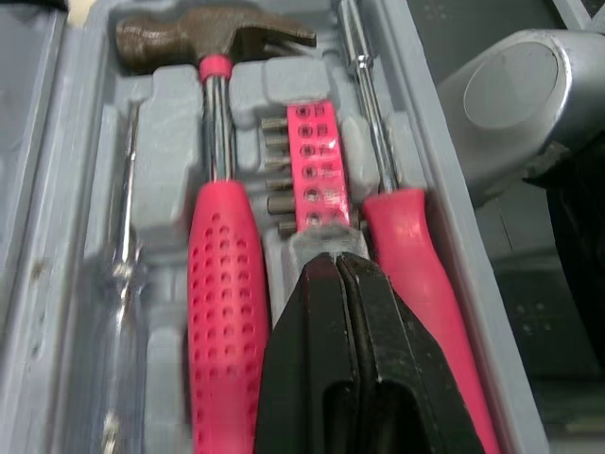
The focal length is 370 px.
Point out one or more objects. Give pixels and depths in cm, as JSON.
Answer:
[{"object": "bit holder", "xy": [312, 161], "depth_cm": 11.6}, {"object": "pink screwdriver", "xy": [416, 246], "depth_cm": 10.4}, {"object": "hammer", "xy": [223, 285], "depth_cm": 9.9}]

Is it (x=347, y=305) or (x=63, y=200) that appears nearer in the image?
(x=347, y=305)

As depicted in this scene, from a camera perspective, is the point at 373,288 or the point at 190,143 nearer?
the point at 373,288

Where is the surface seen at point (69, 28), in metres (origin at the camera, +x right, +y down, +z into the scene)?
(-0.087, -0.074, 0.134)

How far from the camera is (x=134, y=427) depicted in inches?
3.65

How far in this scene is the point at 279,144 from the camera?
12.3 centimetres

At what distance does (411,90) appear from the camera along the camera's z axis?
0.127 m

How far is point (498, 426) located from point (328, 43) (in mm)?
140

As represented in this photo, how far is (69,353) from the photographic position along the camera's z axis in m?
0.094

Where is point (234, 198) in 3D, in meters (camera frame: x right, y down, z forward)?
(-0.021, -0.009, 0.110)

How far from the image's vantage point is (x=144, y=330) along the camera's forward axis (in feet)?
0.333

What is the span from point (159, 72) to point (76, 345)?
0.093 meters

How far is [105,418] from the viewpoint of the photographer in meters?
0.092

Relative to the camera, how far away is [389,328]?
2.54 inches

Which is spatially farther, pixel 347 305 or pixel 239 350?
pixel 239 350

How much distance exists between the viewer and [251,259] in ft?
0.343

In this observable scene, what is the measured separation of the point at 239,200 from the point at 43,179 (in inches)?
2.33

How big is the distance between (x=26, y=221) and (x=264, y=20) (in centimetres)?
10.4
